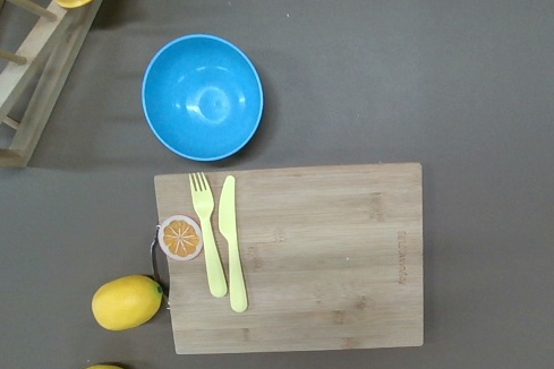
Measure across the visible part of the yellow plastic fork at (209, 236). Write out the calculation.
Real size ≈ 15.7 cm
Opposite edges: (198, 173), (221, 295)
Size in pixels = √((221 - 198)² + (295 - 173)²) = 124 px
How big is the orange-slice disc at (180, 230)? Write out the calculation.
Real size ≈ 5.6 cm
Opposite edges: (180, 215), (180, 259)
Size in pixels = 259 - 215 = 44 px
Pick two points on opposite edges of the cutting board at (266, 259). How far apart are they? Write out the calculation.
Real size ≈ 32.3 cm
Opposite edges: (168, 263), (421, 254)
Size in pixels = √((421 - 168)² + (263 - 254)²) = 253 px
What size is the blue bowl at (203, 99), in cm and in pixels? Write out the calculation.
Real size ≈ 13.5 cm
Opposite edges: (202, 35), (202, 160)
Size in pixels = 160 - 35 = 125 px
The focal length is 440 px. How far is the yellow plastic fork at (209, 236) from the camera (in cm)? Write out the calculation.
Depth = focal length · real size / size in pixels = 440 · 15.7 / 124 = 55.7 cm
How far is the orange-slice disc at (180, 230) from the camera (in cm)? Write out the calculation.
Depth = focal length · real size / size in pixels = 440 · 5.6 / 44 = 56.0 cm
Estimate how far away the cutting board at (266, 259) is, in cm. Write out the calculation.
Depth = focal length · real size / size in pixels = 440 · 32.3 / 253 = 56.2 cm
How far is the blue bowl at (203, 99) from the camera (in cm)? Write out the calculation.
Depth = focal length · real size / size in pixels = 440 · 13.5 / 125 = 47.5 cm
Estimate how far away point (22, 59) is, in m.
0.453
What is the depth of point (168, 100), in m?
0.504
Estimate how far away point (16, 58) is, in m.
0.446
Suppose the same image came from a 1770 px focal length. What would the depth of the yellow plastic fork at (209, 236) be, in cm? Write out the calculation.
Depth = focal length · real size / size in pixels = 1770 · 15.7 / 124 = 224.1 cm
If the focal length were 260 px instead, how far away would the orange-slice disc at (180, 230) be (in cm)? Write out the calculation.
Depth = focal length · real size / size in pixels = 260 · 5.6 / 44 = 33.1 cm
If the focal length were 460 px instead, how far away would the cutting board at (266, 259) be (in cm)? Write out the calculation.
Depth = focal length · real size / size in pixels = 460 · 32.3 / 253 = 58.7 cm
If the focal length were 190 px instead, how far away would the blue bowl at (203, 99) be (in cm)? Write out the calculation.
Depth = focal length · real size / size in pixels = 190 · 13.5 / 125 = 20.5 cm
